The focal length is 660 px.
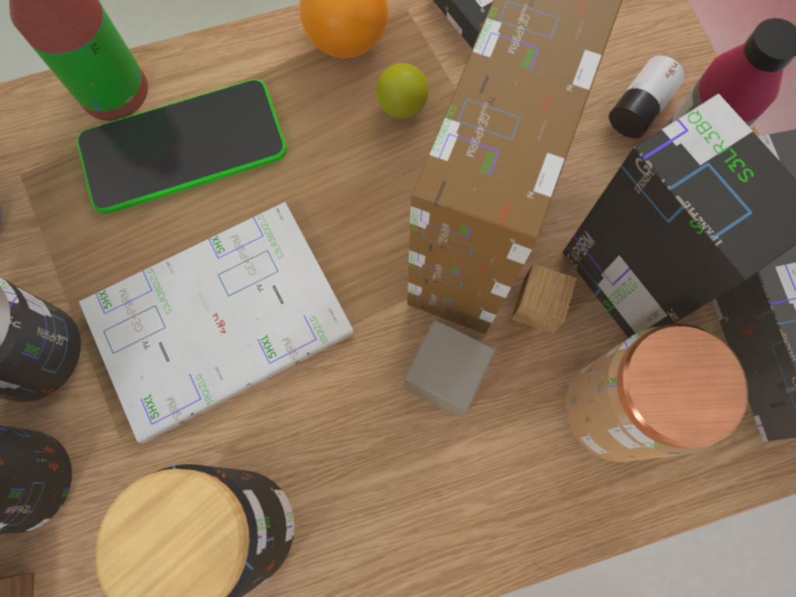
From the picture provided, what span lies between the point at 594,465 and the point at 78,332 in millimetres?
394

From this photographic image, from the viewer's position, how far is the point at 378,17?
52.4 centimetres

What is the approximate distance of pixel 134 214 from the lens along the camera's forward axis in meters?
0.528

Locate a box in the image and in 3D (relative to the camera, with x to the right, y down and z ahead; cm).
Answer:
(685, 220), at (15.5, -4.2, 35.4)

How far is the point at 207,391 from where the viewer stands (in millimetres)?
478

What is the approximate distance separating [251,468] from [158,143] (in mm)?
272

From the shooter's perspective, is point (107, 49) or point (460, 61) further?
point (460, 61)

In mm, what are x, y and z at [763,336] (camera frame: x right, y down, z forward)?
(250, 26, 449)

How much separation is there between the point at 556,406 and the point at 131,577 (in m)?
0.303

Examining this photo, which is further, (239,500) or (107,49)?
(107,49)

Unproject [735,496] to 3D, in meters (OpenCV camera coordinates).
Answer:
(0.240, 0.141, 0.467)

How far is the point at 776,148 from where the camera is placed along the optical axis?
466mm

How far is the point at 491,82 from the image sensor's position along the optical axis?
0.332 metres

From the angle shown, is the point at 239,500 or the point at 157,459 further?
the point at 157,459

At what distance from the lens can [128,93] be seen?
0.535m

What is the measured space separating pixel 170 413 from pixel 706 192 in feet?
1.239

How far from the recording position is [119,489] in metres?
0.470

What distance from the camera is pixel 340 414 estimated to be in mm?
484
